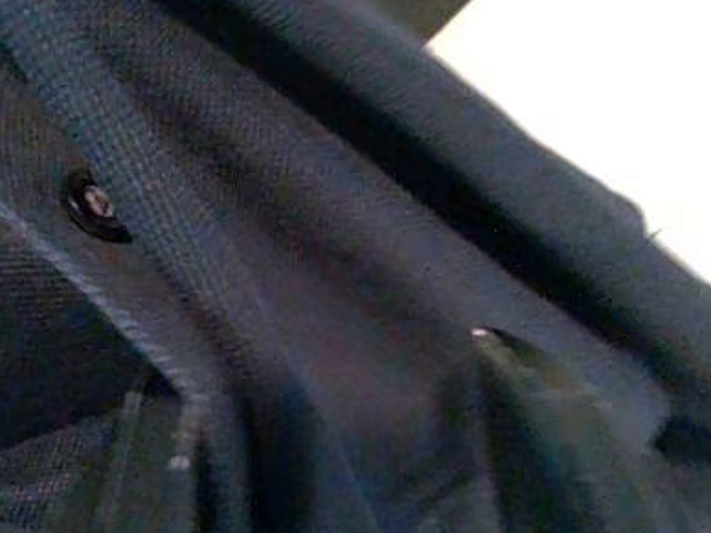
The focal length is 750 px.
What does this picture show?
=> It shows a blurry close-up of a dark garment with folds and a button, with gripper fingers at the bottom edge and a bright white area at the upper right.
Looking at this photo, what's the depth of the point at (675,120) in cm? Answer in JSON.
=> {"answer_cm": 88.4}
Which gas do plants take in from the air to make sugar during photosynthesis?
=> Carbon dioxide
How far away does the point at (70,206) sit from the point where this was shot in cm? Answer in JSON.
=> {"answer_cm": 8.4}
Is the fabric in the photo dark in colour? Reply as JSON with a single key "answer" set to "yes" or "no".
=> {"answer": "yes"}
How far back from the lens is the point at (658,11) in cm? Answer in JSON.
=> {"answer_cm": 91.3}
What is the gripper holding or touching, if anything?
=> Dark fabric, it seems
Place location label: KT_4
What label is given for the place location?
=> KT_4
